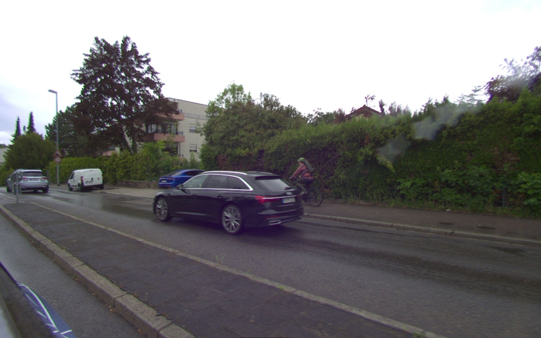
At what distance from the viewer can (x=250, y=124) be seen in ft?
49.5

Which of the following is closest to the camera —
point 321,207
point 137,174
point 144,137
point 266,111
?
point 321,207

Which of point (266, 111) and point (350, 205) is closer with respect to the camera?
point (350, 205)

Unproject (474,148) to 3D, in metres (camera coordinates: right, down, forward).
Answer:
(6.08, -0.56, 8.22)

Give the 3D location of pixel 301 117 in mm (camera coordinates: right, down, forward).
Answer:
(2018, -2787, 15958)

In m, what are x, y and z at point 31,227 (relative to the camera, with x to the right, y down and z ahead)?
(-5.78, 1.42, 6.93)

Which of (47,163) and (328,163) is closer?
(328,163)

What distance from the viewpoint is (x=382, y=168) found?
10017 millimetres

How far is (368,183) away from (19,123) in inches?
2831

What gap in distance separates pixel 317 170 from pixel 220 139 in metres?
7.70

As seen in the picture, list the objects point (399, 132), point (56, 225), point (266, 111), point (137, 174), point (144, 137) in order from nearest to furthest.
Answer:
1. point (56, 225)
2. point (399, 132)
3. point (266, 111)
4. point (137, 174)
5. point (144, 137)

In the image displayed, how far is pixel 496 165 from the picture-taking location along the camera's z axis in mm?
8234

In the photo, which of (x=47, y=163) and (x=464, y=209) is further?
(x=47, y=163)

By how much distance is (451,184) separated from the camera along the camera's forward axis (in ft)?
28.8

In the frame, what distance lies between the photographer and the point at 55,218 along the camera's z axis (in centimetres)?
810

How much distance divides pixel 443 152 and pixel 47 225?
11.2 metres

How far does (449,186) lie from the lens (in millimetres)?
8774

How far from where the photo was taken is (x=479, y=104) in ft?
27.0

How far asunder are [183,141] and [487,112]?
110 feet

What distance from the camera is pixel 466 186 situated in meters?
8.46

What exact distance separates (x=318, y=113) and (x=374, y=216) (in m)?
60.7

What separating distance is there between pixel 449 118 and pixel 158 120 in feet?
102

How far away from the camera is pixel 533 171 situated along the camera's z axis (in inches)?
296
